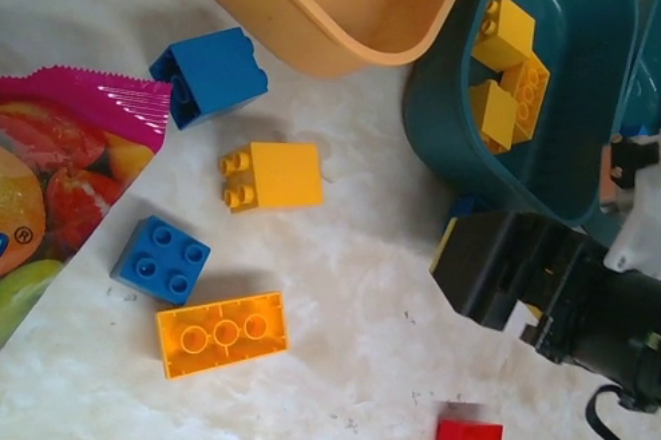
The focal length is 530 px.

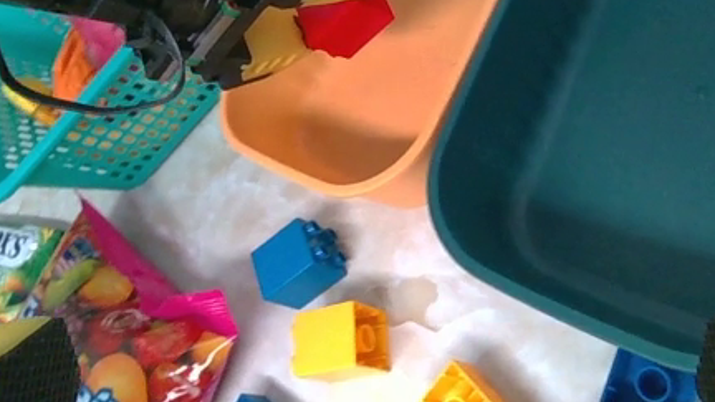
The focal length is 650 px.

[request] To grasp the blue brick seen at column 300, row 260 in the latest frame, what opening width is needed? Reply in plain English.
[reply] I'd say 52 mm.
